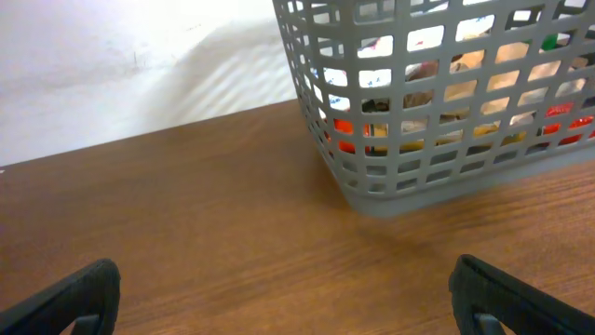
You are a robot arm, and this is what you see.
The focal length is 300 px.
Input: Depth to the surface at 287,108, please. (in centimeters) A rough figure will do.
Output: 59 centimeters
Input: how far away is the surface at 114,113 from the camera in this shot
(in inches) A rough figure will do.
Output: 22 inches
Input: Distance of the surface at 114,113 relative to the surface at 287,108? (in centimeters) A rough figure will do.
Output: 33 centimeters
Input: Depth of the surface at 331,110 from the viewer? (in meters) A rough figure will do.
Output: 0.26 meters
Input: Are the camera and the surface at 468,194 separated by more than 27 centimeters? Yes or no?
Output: Yes
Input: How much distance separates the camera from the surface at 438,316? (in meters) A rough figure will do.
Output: 0.24 meters
